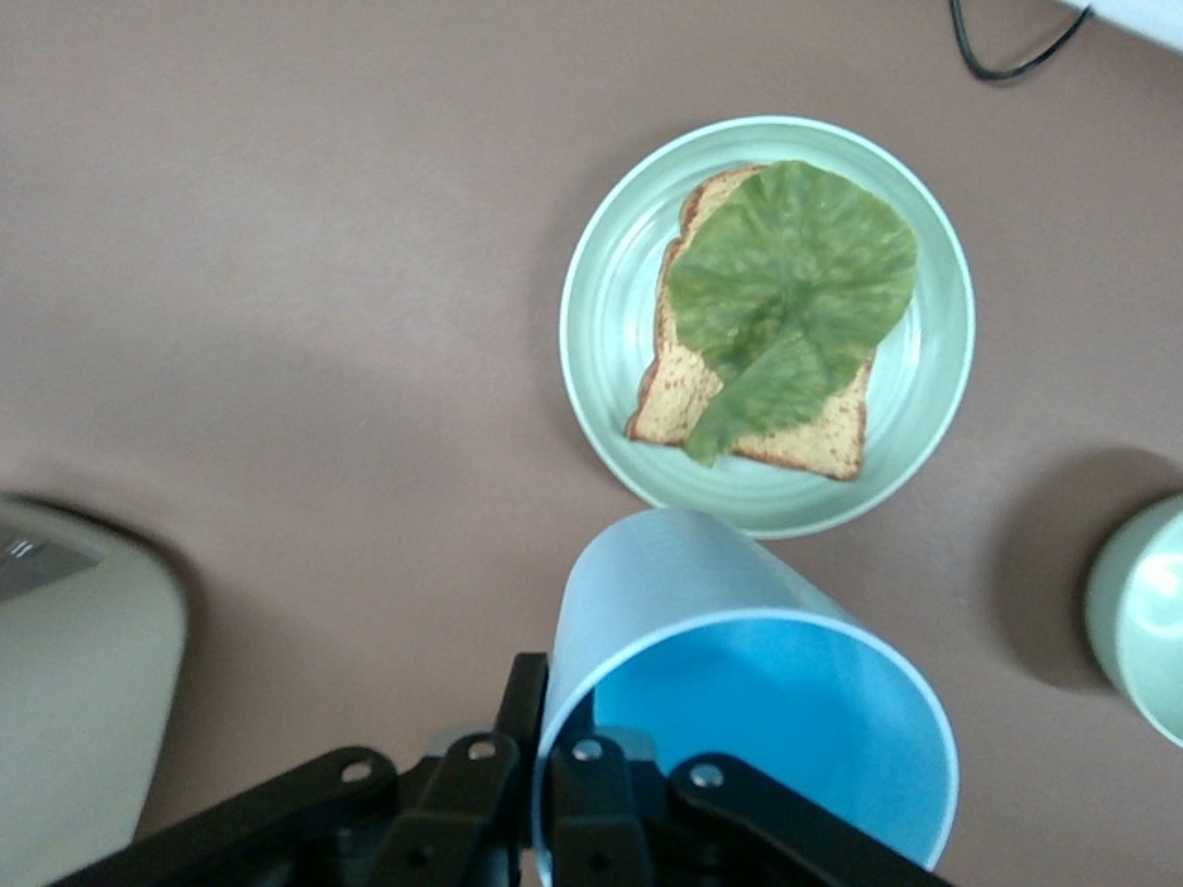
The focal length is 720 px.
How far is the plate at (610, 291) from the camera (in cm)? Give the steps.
Actual size: about 19.7 cm
Edges: (572, 262), (964, 383)
Apparent size = sqrt((964 - 572)^2 + (383 - 262)^2) = 410 px
Distance = focal length * actual size / apparent size = 720 * 19.7 / 410 = 34.6 cm
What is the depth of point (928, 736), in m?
0.14
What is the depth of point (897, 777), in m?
0.15
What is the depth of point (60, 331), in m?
0.36
